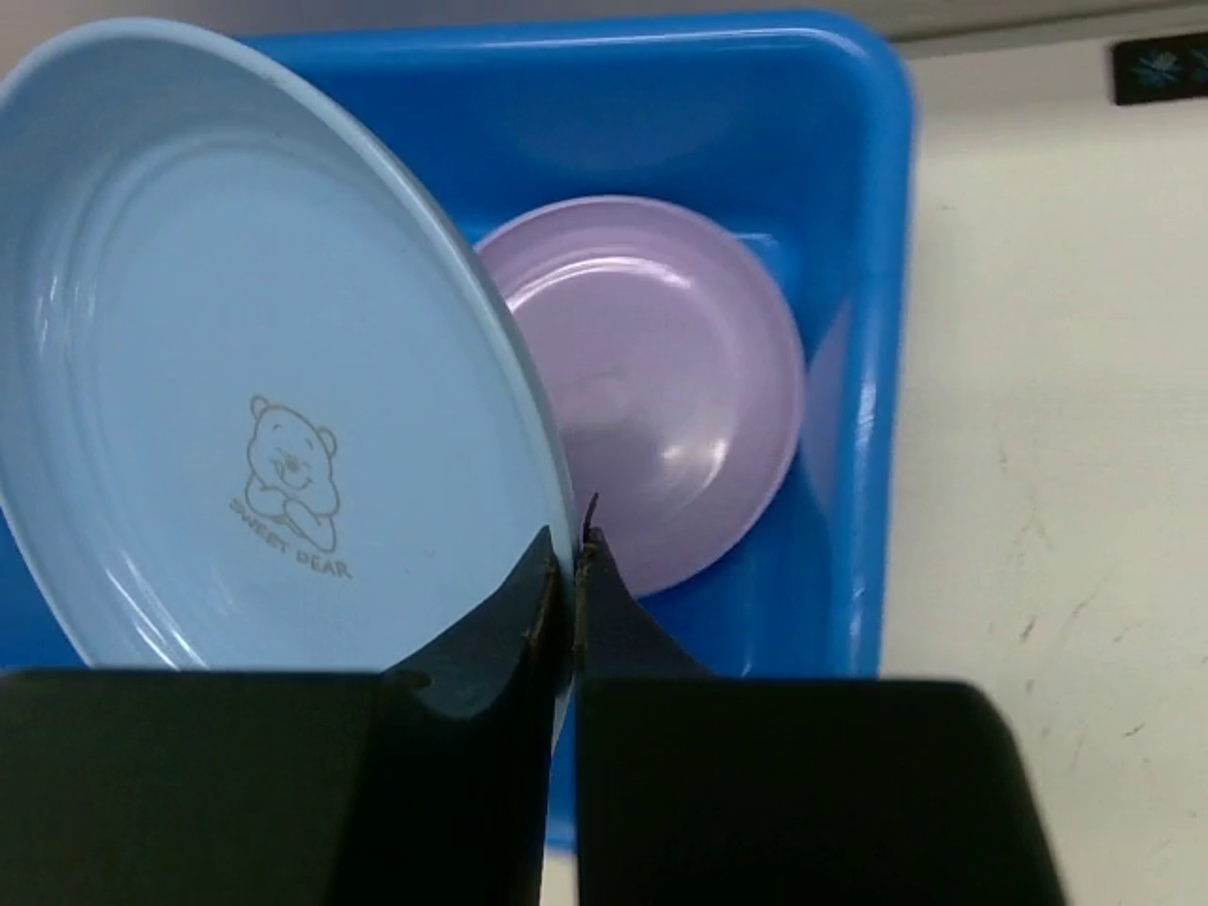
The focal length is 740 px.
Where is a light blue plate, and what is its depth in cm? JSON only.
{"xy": [284, 453], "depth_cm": 18.3}
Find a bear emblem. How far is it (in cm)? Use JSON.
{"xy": [291, 489], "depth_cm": 18.6}
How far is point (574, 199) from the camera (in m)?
0.359
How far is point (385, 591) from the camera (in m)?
0.183
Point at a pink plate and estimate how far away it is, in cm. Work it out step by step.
Location: (665, 344)
Endpoints: (601, 197), (736, 541)
Size in pixels = sqrt((736 - 601)^2 + (541 - 197)^2) = 370 px
Actual size: about 17.6 cm
Depth = focal length * actual size / size in pixels = 740 * 17.6 / 370 = 35.2 cm
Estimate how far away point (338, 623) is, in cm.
19.4
